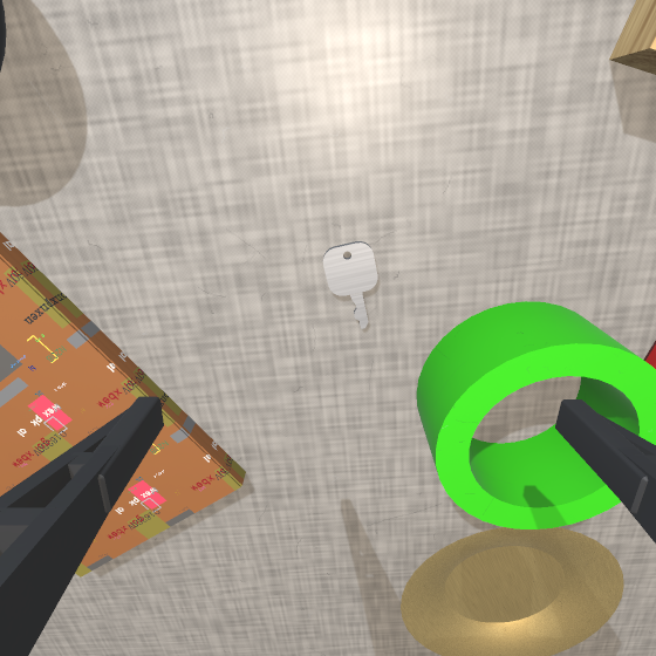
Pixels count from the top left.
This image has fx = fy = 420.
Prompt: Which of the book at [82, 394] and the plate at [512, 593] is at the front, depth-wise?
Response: book

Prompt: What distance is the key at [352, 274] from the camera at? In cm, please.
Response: 20.4

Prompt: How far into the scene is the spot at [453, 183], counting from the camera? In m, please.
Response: 0.189

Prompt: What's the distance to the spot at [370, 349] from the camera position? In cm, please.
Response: 22.5

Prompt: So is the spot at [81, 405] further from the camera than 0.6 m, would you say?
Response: No.

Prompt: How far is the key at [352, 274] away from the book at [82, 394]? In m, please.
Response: 0.158

